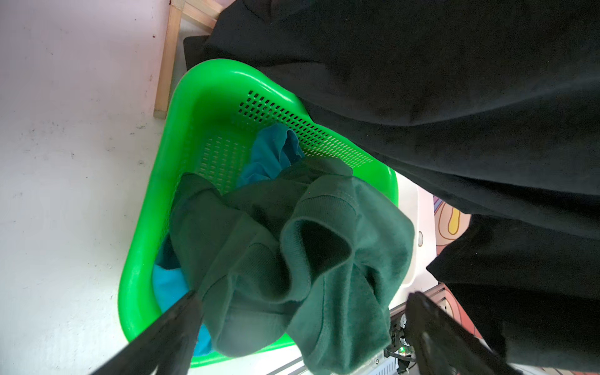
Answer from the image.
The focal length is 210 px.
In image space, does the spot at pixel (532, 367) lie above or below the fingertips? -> below
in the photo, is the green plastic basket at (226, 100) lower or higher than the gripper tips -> higher
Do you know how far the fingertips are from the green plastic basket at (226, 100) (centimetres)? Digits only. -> 22.0
